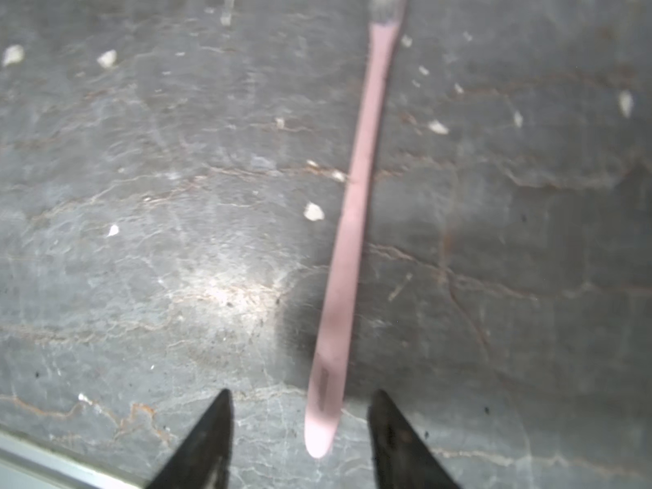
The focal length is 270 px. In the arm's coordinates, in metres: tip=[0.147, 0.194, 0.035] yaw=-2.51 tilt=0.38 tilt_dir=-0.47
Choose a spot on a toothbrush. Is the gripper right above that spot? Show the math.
Toothbrush: at (333, 343)
Where the gripper would land: (319, 358)
Offset right in the image ≈ 0.006 m
Offset up in the image ≈ 0.008 m
Image right, in the arm's axes = (cos(yaw), sin(yaw)) = (cos(-2.51), sin(-2.51)) = (-0.807, -0.590)
Image up, in the arm's axes = (-sin(yaw), cos(yaw)) = (0.590, -0.807)
Move = offset right * image right + offset up * image up = 0.006 * (-0.807, -0.590) + 0.008 * (0.590, -0.807) = (0.000, -0.010) m
Goal = tip + move = (0.147, 0.194) + (0.000, -0.010) = (0.147, 0.184) m
Distance to move = sqrt(0.000^2 + (-0.010)^2) = 0.010 m
Lined up (within 0.02 m)? 0.010 < 0.02, so yes
